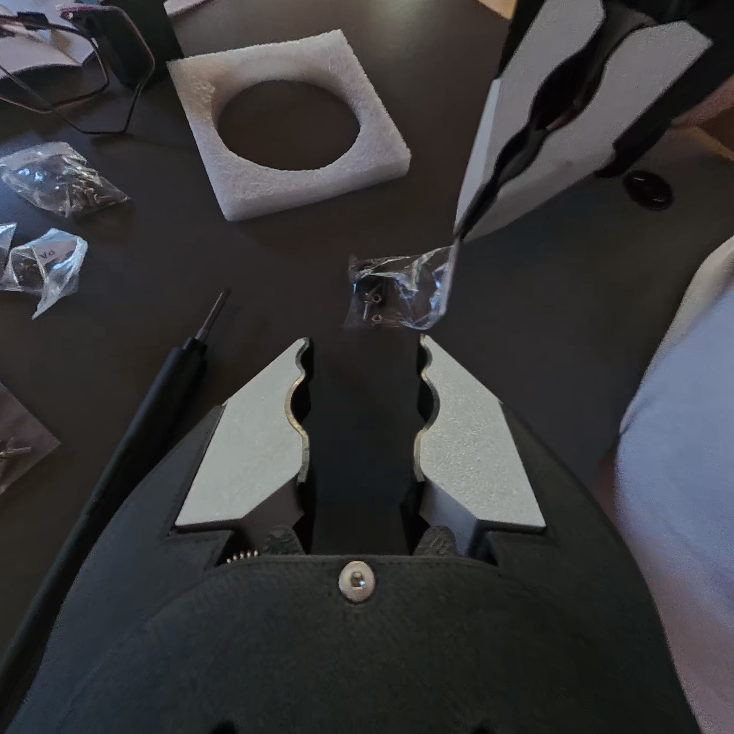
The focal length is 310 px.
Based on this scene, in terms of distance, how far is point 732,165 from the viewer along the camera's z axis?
0.748 ft

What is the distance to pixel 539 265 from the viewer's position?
18.7cm

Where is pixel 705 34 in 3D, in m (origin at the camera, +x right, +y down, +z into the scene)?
(0.122, -0.120, 0.111)

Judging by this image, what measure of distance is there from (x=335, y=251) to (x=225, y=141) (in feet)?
0.34

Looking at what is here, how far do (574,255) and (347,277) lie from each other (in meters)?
0.14

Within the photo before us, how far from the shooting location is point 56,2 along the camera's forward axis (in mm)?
209

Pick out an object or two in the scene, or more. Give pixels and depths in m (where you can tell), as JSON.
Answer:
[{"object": "black screwdriver", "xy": [159, 401], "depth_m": 0.133}, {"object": "small clear zip bag", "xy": [397, 289]}, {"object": "pale shirt sleeve", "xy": [682, 437], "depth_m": 0.135}]

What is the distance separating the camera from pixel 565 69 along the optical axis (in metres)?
0.13

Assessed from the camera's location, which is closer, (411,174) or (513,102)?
(513,102)

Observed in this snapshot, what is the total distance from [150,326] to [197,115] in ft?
0.43

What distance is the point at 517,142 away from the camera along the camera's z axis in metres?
0.14

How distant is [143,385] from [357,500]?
0.12 metres

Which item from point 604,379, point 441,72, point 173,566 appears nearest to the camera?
point 173,566

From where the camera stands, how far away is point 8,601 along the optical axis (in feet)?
0.39

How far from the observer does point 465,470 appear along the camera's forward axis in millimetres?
72

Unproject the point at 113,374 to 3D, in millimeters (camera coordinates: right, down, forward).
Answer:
(-121, 4, 147)

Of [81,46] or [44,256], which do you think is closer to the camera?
[44,256]

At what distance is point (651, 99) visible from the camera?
0.12 meters
